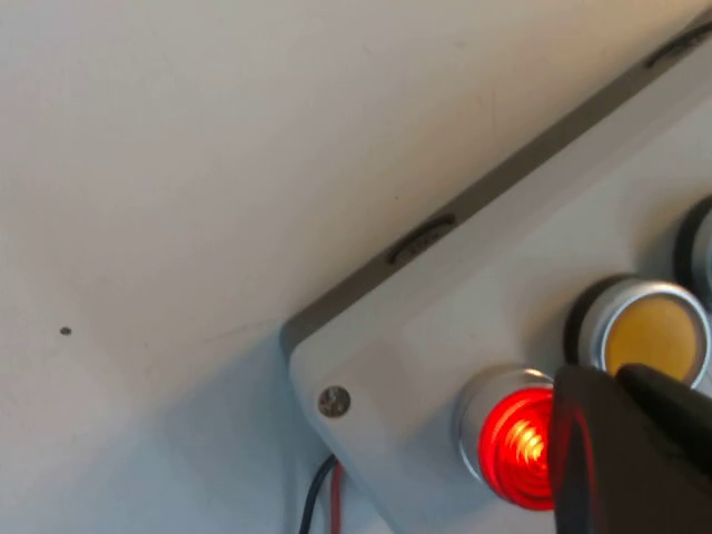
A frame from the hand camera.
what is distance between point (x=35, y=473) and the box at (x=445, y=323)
134 millimeters
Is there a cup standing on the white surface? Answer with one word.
No
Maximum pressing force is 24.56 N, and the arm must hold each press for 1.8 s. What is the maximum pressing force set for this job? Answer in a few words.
24.56 N
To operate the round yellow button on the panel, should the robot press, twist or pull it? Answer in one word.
Press
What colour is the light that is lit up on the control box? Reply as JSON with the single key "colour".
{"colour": "red"}
